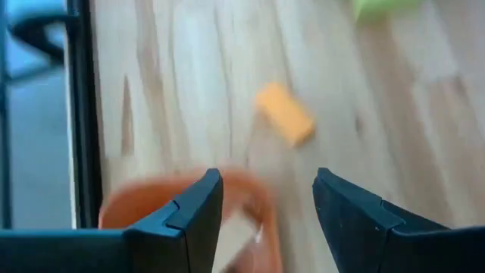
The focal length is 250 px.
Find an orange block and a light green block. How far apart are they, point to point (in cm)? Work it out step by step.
Orange block: pixel (285, 112), depth ≈ 23.5 cm
Light green block: pixel (369, 10), depth ≈ 26.1 cm
Offset in the image plane ≈ 14.7 cm
Depth offset = 26.1 - 23.5 = 2.6 cm
Straight-line distance = √(offset in the image plane² + depth offset²) = √(14.7² + 2.6²) = 14.9 cm
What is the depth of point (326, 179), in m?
0.093
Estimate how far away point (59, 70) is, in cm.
34.2
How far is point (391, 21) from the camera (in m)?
0.256
